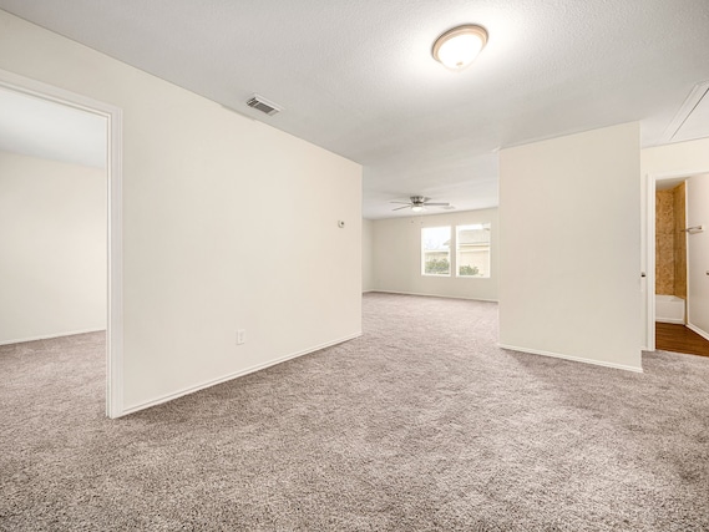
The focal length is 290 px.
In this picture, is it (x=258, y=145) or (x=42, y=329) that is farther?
(x=42, y=329)

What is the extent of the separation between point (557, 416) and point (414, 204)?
5.25 meters

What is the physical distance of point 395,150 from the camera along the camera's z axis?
12.7 feet

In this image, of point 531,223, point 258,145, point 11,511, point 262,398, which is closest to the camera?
point 11,511

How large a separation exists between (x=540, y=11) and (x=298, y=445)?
114 inches

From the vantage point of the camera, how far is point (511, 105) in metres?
2.71

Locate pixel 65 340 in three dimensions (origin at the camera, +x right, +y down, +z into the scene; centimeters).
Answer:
(-411, 106, 398)

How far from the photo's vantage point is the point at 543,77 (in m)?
2.30

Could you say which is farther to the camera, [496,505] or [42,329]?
[42,329]

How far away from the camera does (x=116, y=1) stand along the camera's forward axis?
1578mm

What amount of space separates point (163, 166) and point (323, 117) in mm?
1555

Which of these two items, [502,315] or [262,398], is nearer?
[262,398]

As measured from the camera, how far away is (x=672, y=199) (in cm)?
571

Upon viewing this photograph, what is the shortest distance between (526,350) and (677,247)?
14.9ft

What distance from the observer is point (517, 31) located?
1.82 m

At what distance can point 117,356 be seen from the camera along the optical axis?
80.2 inches

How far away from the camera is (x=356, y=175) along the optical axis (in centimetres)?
442

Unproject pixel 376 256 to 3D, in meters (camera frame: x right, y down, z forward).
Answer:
(0.77, -0.36, 10.40)

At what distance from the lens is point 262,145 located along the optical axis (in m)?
3.03

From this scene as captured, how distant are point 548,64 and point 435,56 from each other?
0.86m

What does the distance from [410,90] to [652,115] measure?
247cm

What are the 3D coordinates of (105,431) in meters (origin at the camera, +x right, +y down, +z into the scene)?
(-1.65, 1.10, 1.86)

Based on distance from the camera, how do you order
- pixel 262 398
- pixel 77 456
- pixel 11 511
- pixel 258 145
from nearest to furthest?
pixel 11 511 < pixel 77 456 < pixel 262 398 < pixel 258 145
